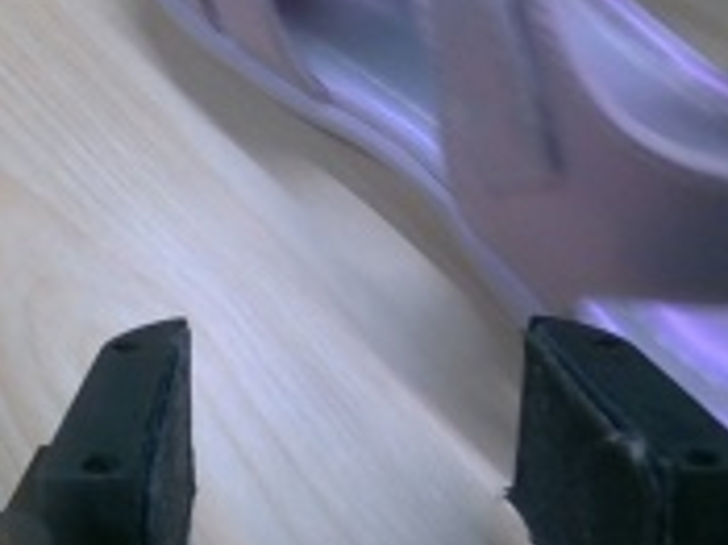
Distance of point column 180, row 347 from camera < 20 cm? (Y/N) Y
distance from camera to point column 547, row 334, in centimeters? Point column 547, row 334 sits about 9.5 cm away.
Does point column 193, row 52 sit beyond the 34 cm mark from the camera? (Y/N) N
